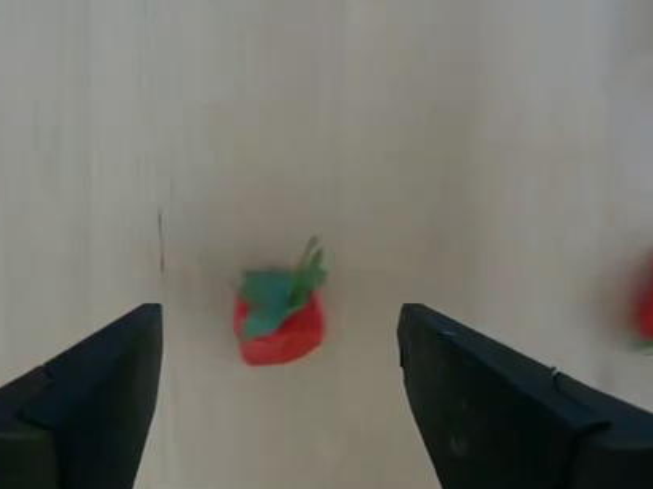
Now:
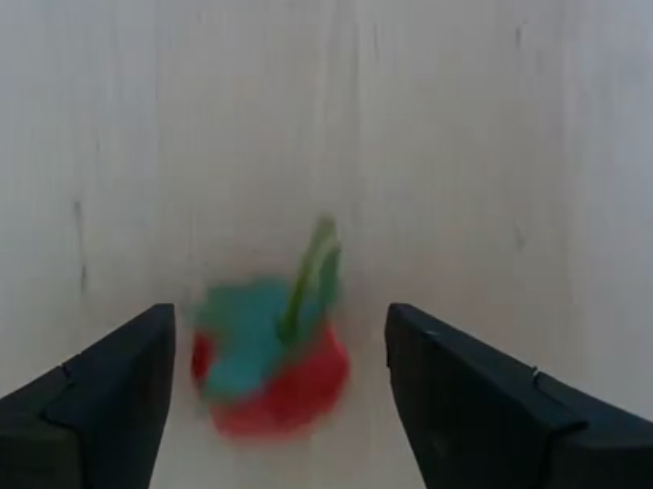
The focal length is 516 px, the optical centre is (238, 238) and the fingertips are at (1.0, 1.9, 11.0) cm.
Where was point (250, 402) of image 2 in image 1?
[267, 344]
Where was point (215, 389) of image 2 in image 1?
[247, 335]
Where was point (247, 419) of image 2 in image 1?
[265, 355]
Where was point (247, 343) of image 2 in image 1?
[267, 306]
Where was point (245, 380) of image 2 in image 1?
[265, 330]
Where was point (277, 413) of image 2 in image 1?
[284, 350]
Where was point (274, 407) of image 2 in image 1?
[282, 346]
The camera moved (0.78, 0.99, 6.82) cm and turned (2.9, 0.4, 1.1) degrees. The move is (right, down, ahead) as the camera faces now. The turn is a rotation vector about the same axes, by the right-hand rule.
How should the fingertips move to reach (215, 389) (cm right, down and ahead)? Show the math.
In image 1: (247, 335)
Lens distortion: small
Without the rotation = (247, 335) rotated by (-2.9, -0.4, -1.1) degrees = (246, 362)
Shift in x = 246 − 215 = 31 px
Pixels from centre = 246 − 238 = 8 px
Depth = (focal length × move right − pixels from centre × move ahead) ÷ shift = (516 × 0.78 − 8 × 6.82) ÷ 31 = (402.48 − 54.56) ÷ 31 = 347.92 ÷ 31 = 11.2 cm
Right of the camera = (x − centre x) × depth ÷ focal length = (215 − 238) × 11.2 ÷ 516 = -0.5 cm
Down from the camera = (y − centre y) × depth ÷ focal length = (389 − 238) × 11.2 ÷ 516 = 3.3 cm
Offset = (right, down, depth) − fingertips = (-0.5, 3.3, 11.2) − (1.0, 1.9, 11.0) = (-1.5, 1.4, 0.2) cm
Between the fingers? maybe
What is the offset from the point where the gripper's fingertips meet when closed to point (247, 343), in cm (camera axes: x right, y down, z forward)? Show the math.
In image 1: (267, 306)
Lens distortion: small
Without the rotation = (267, 306) rotated by (-2.9, -0.4, -1.1) degrees = (265, 332)
Shift in x = 265 − 247 = 18 px
Pixels from centre = 265 − 238 = 27 px
Depth = (focal length × move right − pixels from centre × move ahead) ÷ shift = (516 × 0.78 − 27 × 6.82) ÷ 18 = (402.48 − 184.14) ÷ 18 = 218.34 ÷ 18 = 12.1 cm
Right of the camera = (x − centre x) × depth ÷ focal length = (247 − 238) × 12.1 ÷ 516 = 0.2 cm
Down from the camera = (y − centre y) × depth ÷ focal length = (343 − 238) × 12.1 ÷ 516 = 2.5 cm
Offset = (right, down, depth) − fingertips = (0.2, 2.5, 12.1) − (1.0, 1.9, 11.0) = (-0.8, 0.6, 1.1) cm
Between the fingers? maybe
